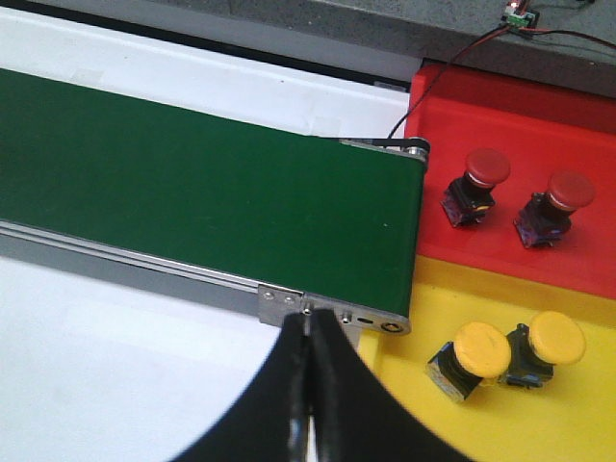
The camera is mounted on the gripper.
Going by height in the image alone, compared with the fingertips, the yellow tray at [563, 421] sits lower.
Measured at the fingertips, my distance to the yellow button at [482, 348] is 0.240 m.
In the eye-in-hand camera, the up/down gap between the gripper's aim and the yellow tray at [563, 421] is 0.204 m down.
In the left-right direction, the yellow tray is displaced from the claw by 0.196 m to the right.
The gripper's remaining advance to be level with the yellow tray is 0.195 m.
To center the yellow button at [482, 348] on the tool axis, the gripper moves 0.115 m to the right and 0.122 m down.
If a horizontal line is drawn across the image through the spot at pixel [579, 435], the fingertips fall above it.
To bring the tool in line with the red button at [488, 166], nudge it right.
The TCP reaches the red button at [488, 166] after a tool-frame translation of 0.152 m to the right, 0.029 m down and 0.301 m forward.
